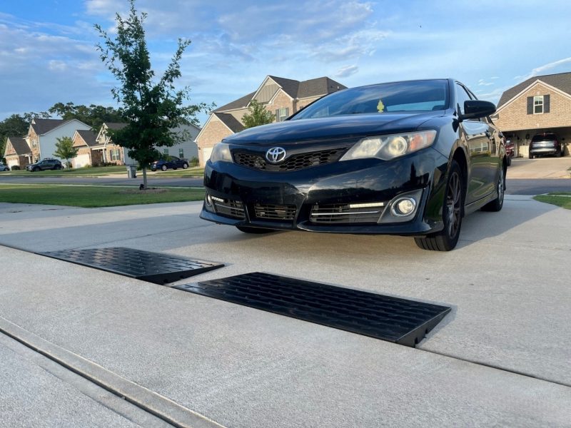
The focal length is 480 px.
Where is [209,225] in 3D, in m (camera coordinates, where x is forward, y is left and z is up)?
(6.07, 0.96, -0.15)

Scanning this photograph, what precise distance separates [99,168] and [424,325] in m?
62.4

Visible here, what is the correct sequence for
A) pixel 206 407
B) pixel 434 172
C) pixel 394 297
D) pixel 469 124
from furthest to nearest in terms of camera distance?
pixel 469 124 > pixel 434 172 > pixel 394 297 > pixel 206 407

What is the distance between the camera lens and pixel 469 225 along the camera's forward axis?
5844 millimetres

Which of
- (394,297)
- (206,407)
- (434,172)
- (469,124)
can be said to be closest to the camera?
(206,407)

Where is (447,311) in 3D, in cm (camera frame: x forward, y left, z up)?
(277, -93, -56)

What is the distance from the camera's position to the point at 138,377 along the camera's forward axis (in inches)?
81.4

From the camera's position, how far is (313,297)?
10.1 ft

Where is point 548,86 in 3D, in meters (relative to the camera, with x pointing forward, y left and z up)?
(37.19, -20.26, 9.81)

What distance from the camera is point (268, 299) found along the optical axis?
3.05 m

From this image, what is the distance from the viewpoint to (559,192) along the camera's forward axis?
10.6m

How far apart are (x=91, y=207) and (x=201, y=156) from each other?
44320 mm

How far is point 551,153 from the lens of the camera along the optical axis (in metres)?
34.8

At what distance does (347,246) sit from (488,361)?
2.45 m

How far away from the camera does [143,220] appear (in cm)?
680

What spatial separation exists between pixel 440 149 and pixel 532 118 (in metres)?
39.3

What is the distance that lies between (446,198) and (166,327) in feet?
8.05

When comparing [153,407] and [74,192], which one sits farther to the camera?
[74,192]

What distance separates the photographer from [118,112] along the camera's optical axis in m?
16.5

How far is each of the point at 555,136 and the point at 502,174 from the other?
3258 centimetres

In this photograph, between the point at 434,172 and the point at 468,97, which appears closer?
the point at 434,172

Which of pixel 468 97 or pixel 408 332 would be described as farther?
pixel 468 97

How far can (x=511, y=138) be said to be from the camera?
132ft
